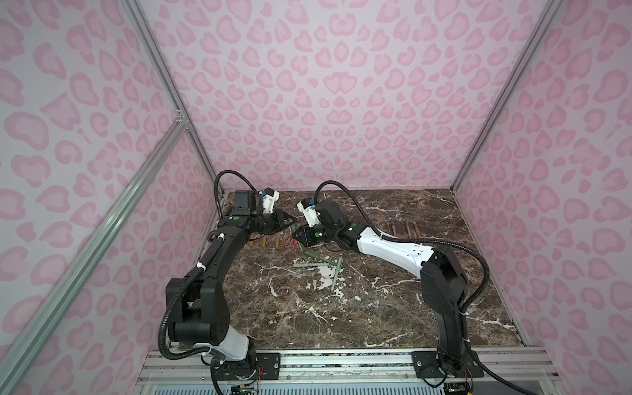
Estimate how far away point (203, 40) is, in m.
0.78
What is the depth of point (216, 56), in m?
0.82
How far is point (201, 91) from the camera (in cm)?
89.5
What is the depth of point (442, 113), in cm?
97.2
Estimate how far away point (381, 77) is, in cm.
87.5
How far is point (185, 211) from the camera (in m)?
1.00
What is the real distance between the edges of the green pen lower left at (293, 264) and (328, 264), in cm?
13.7
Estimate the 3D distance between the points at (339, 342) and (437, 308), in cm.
39.4
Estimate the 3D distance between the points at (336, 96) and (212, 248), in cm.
70.2
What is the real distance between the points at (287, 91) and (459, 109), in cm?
66.6
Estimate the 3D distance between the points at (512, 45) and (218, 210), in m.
1.05
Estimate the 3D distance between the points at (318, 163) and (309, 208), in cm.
44.0
